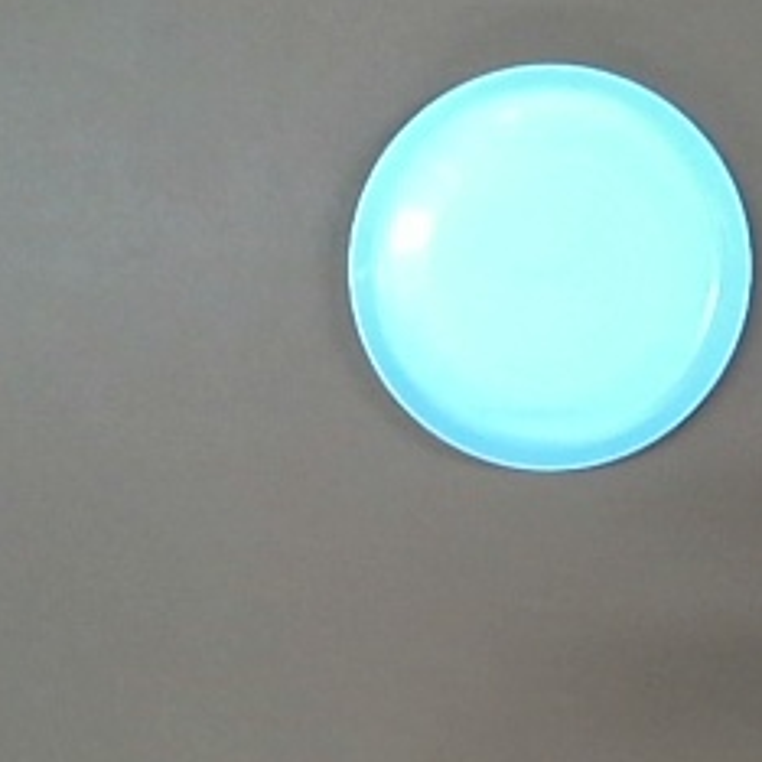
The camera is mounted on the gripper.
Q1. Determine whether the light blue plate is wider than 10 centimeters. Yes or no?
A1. Yes.

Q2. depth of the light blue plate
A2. 59.5 centimeters.

